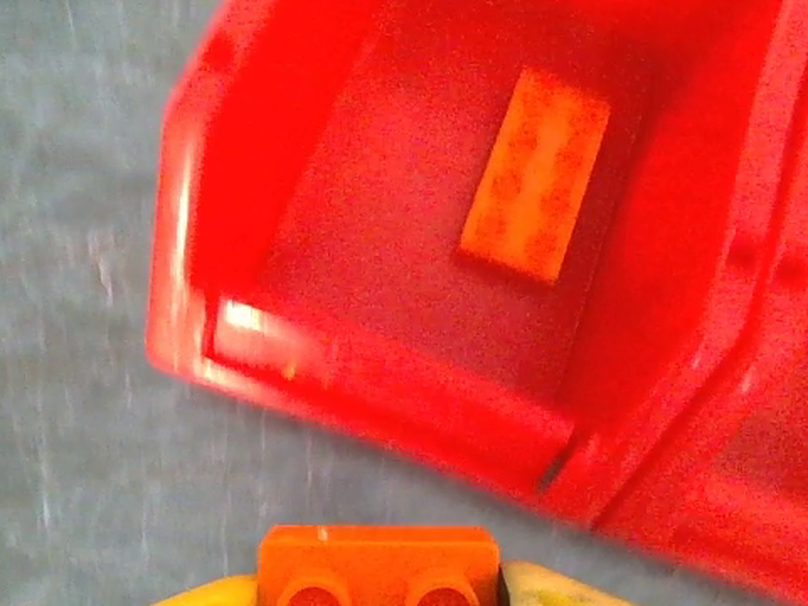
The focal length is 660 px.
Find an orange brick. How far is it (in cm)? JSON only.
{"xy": [526, 209], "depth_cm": 20.3}
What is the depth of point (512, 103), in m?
0.209
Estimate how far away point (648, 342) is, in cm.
14.8
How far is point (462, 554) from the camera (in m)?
0.085
